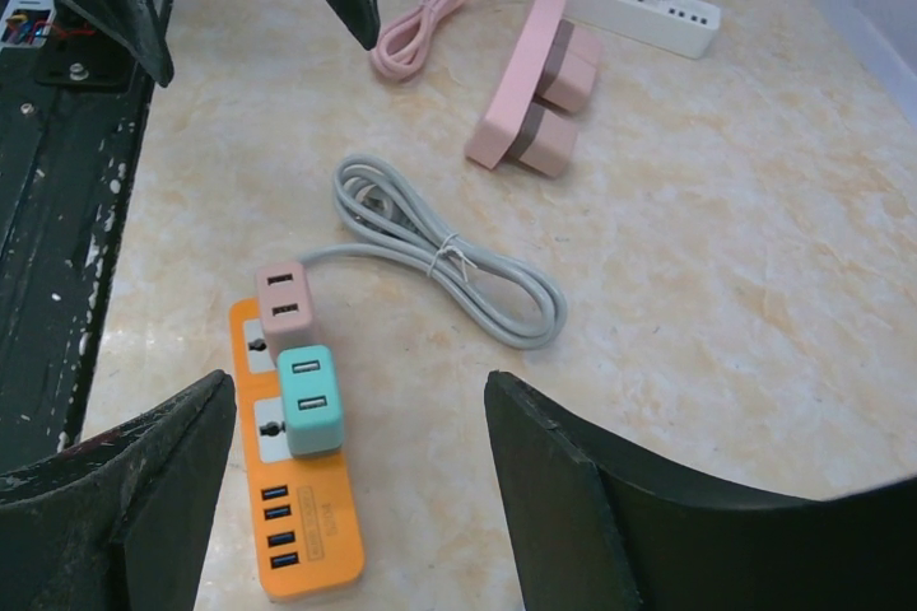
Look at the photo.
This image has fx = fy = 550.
What horizontal direction in the frame should the teal USB plug at (x=307, y=382) be shifted so that it lines up with the gripper?
Answer:
Right.
which direction does the pink USB plug at (x=284, y=302) need to go to line up with the gripper, right or left as seen in the picture?
Answer:
Right.
gripper too close to the orange socket strip. which way should it move sideways, left or right?
Answer:
Right.
is the pink USB plug at (x=284, y=302) down or up from the orange socket strip in the frame
Answer:
Up.
Up or down in the image: which way must the orange socket strip move to reach the teal USB plug at (x=307, y=382)?
Answer:
Up.
